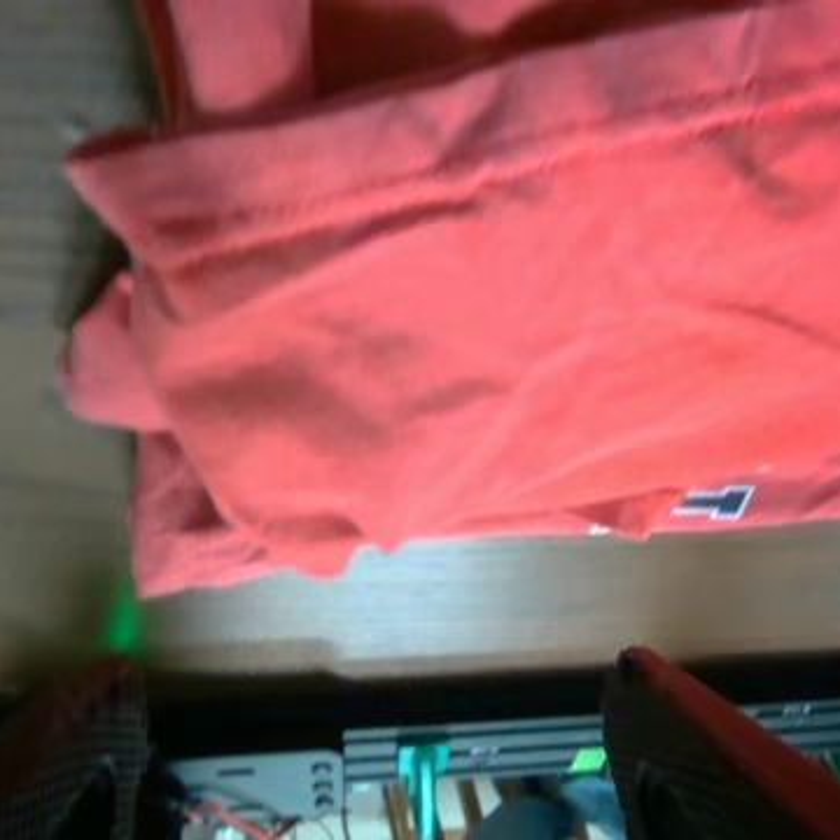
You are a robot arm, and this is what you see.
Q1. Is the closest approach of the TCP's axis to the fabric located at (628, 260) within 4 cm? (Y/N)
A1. N

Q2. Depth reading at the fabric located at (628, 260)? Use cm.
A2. 15.0 cm

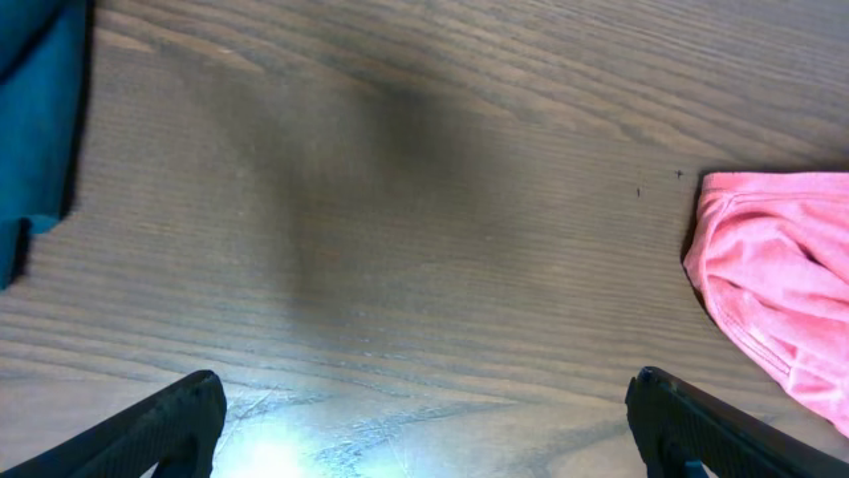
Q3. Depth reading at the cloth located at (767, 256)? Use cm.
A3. 30.2 cm

